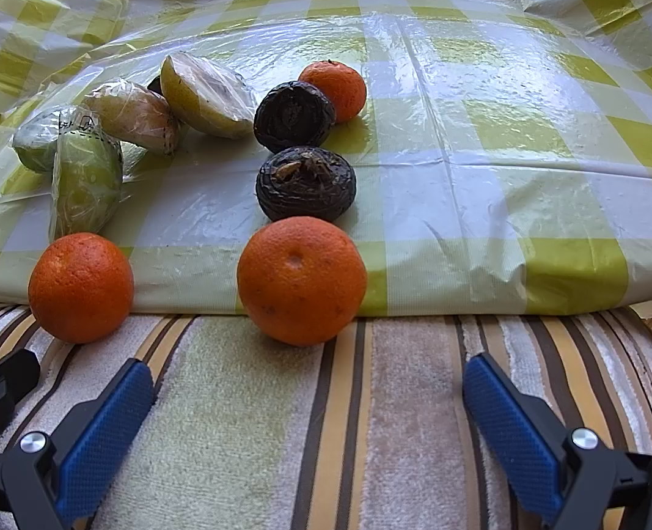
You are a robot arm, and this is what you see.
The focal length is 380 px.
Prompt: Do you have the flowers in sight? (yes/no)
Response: No

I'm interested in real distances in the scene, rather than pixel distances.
Prompt: For the log: distance between the point at column 356, row 194 and the point at column 242, row 528? Reply in plain English.
Response: Between the point at column 356, row 194 and the point at column 242, row 528, the distance is 0.136 metres.

Prompt: Can you see a striped towel? (yes/no)
Response: Yes

Prompt: Depth of the point at column 187, row 30 from the viewer? Reply in plain English.
Response: Looking through the camera, the point at column 187, row 30 is about 0.358 metres away.

